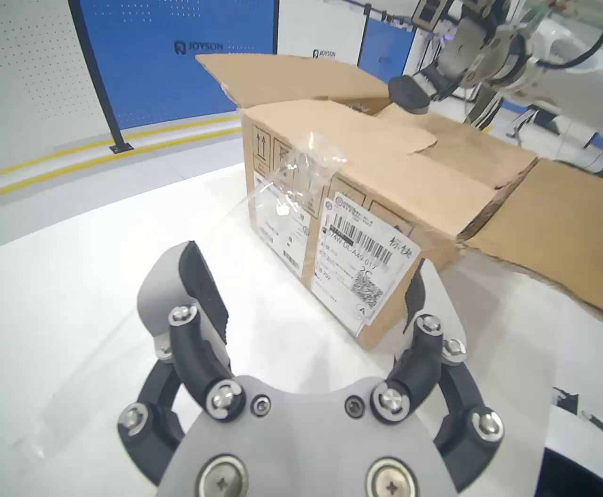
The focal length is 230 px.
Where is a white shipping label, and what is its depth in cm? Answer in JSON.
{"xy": [363, 258], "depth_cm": 17.7}
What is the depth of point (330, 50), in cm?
238.4
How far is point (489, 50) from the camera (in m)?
0.214
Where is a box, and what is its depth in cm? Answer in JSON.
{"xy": [413, 190], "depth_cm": 14.9}
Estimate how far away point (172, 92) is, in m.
1.609
